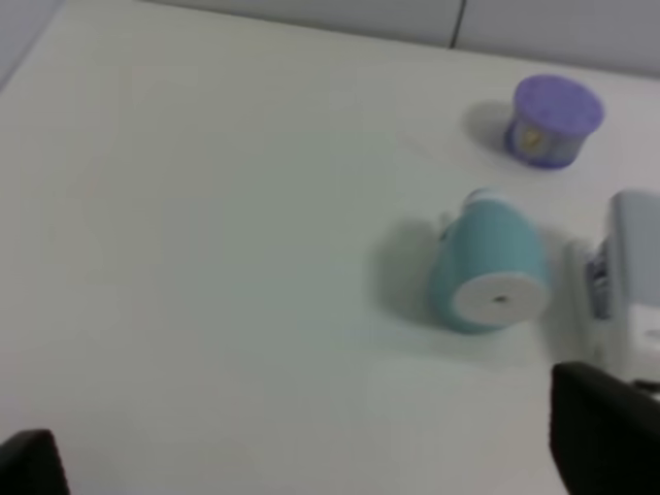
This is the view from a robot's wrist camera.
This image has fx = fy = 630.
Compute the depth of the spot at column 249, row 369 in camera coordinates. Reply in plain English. The spot at column 249, row 369 is at a depth of 38.8 centimeters.
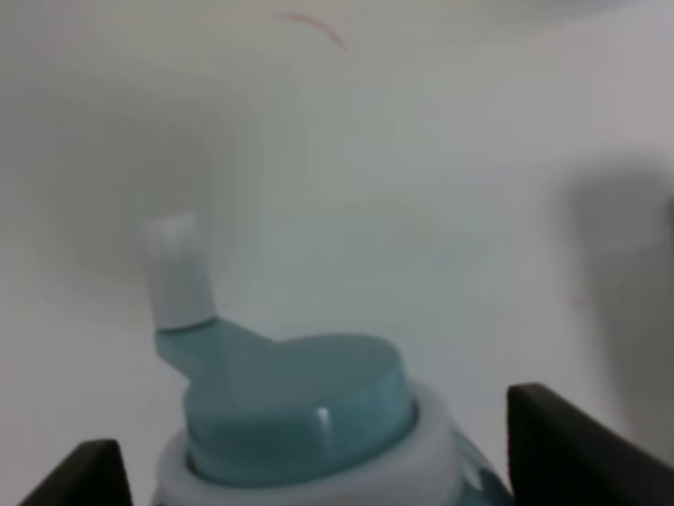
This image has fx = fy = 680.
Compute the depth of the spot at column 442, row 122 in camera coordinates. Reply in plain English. The spot at column 442, row 122 is at a depth of 24.6 centimeters.
